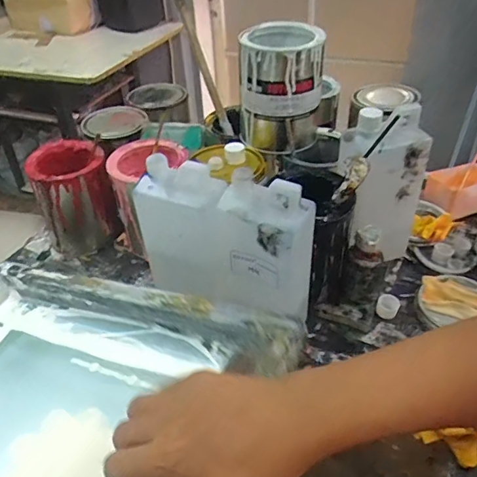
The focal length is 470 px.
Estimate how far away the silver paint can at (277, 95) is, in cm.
62.7
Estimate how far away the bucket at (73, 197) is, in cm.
71.8
